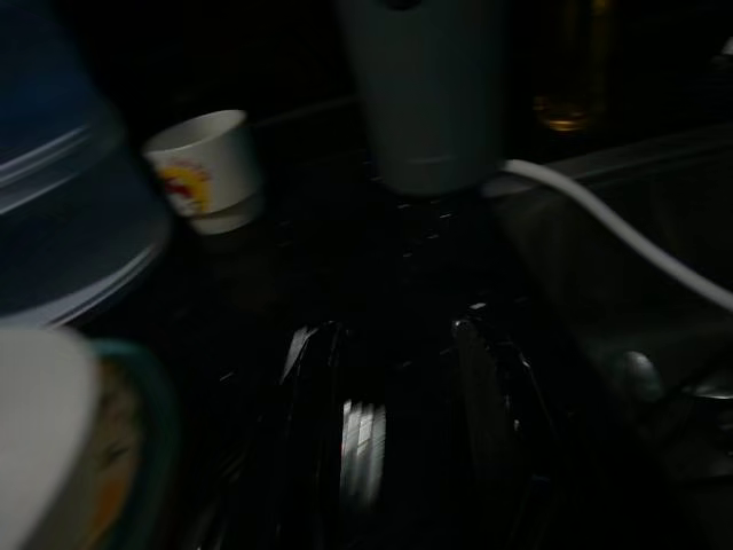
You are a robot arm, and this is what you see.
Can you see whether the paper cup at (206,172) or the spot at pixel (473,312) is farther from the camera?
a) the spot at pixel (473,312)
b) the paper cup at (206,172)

b

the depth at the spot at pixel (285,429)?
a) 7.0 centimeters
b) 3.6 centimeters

a

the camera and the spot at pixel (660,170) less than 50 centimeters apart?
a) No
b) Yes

b

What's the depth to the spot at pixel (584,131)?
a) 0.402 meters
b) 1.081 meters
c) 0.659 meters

a

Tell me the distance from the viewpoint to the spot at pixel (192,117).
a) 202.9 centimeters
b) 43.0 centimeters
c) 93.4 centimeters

b

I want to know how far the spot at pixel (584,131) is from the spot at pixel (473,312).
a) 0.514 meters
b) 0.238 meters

b

